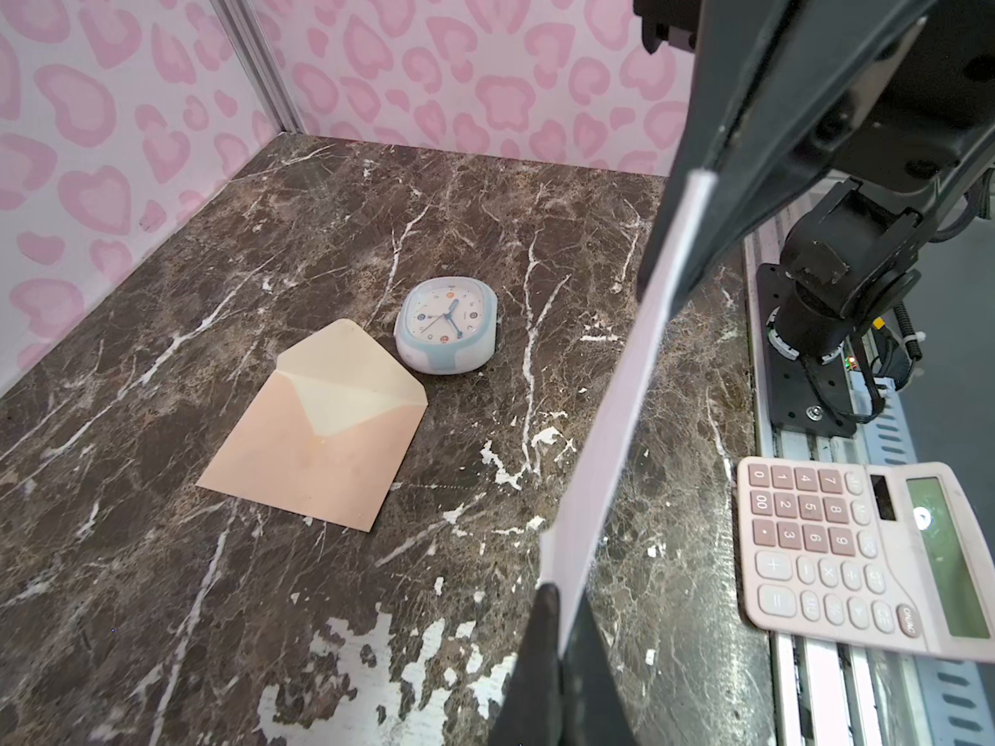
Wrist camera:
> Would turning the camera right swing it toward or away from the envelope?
away from
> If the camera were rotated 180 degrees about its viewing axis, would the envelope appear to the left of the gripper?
no
